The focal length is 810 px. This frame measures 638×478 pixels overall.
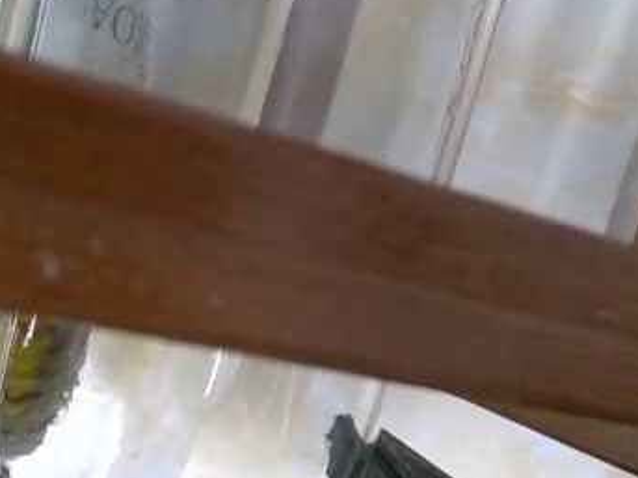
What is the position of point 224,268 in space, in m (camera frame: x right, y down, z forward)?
(-0.005, 0.002, 0.041)

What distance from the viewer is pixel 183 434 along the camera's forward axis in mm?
83

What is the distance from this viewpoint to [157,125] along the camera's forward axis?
0.123ft

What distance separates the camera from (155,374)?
0.080 meters

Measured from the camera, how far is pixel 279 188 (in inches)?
1.60

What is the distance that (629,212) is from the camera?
0.742ft

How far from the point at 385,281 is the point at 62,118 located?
1.9cm

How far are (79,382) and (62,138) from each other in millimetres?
49

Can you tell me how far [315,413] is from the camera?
9.1 cm

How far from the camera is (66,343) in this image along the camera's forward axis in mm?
78

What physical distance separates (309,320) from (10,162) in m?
0.018

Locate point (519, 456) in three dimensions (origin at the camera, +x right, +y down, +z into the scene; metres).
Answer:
(0.054, 0.060, 0.227)

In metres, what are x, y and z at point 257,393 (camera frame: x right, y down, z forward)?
(-0.007, 0.017, 0.086)

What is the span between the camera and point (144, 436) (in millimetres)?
82

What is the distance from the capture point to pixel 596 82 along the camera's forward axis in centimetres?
23.0
